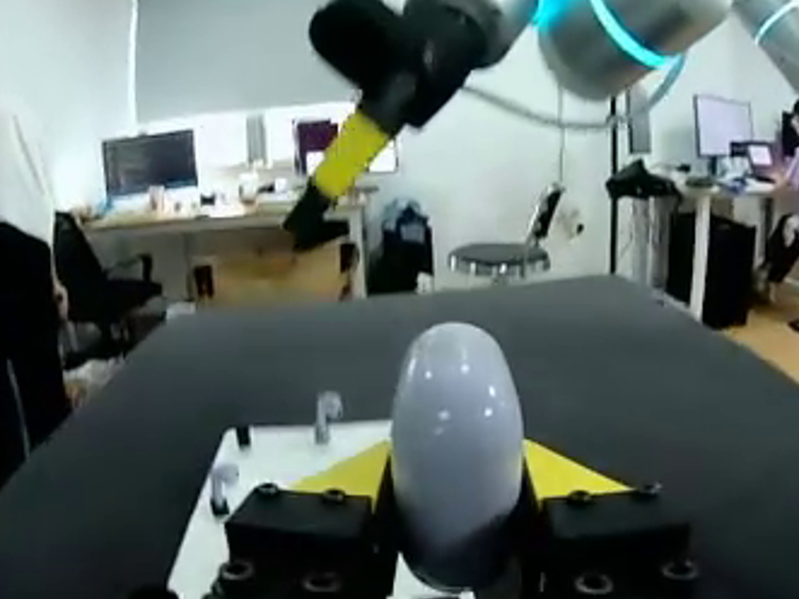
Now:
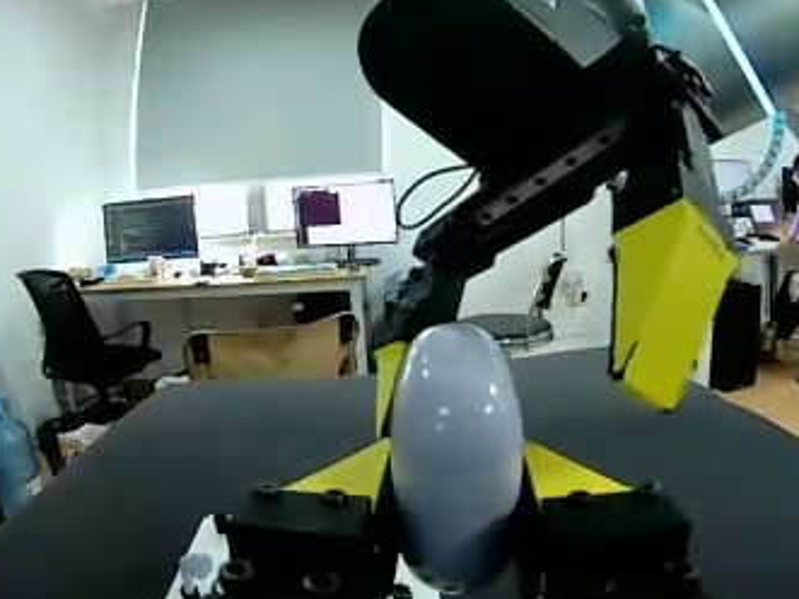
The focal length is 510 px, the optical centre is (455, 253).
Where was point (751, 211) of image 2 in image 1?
[749, 152]
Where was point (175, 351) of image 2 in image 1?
[177, 283]
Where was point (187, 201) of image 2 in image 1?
[186, 135]
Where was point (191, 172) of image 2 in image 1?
[190, 104]
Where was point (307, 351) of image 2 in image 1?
[309, 278]
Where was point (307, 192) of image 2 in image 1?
[306, 122]
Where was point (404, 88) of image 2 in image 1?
moved
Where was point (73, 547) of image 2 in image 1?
[100, 471]
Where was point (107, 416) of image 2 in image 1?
[111, 352]
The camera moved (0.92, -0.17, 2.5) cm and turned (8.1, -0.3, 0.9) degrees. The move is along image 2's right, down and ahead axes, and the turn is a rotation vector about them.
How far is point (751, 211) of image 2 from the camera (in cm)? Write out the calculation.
Match in image 1: (749, 152)
Lens distortion: too large to triangulate
Depth by eye ≈ 254.5 cm
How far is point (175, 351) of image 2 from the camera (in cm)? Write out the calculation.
Match in image 1: (177, 283)
Lens distortion: too large to triangulate
Depth by eye ≈ 256.6 cm
